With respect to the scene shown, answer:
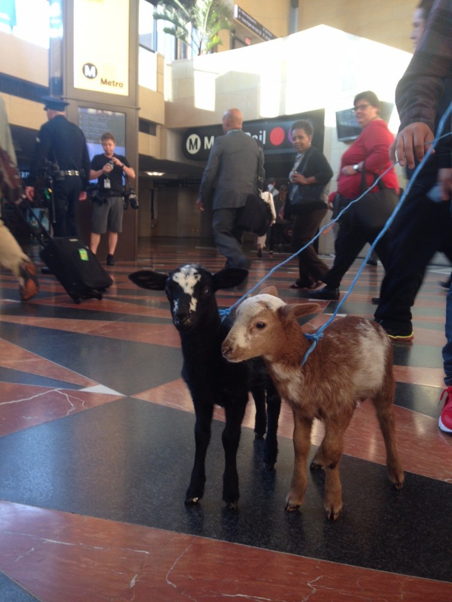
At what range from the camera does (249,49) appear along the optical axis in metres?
16.6

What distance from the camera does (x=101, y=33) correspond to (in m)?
8.77

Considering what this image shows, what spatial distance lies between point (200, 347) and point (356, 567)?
2.27 ft

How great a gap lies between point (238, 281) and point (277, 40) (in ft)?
53.3

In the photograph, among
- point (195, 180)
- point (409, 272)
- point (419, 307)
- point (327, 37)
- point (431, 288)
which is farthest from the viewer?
point (195, 180)

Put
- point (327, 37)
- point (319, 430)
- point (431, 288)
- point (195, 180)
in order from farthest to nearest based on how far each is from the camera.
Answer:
point (195, 180) > point (327, 37) > point (431, 288) > point (319, 430)

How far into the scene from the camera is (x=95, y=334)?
12.1ft

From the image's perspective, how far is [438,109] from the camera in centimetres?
241

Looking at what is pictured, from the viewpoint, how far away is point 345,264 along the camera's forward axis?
16.6 ft

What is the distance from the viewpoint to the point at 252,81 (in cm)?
1673

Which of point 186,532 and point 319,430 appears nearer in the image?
point 186,532

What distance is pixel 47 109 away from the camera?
6.51 metres

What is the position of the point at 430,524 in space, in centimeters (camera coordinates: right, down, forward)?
(56, 62, 144)

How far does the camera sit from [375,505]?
154 centimetres

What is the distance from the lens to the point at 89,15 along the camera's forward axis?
8.59 m

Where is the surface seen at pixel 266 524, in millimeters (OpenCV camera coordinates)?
(111, 613, 1432)

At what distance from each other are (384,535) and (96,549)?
0.74 meters

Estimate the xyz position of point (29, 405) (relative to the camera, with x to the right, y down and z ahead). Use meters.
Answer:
(-0.85, 0.45, 2.25)

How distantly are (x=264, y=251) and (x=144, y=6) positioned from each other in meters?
11.7

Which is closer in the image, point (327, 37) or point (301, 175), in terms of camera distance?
point (301, 175)

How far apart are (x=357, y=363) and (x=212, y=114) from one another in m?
17.7

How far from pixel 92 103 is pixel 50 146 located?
2845 mm

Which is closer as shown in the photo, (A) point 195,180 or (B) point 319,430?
(B) point 319,430
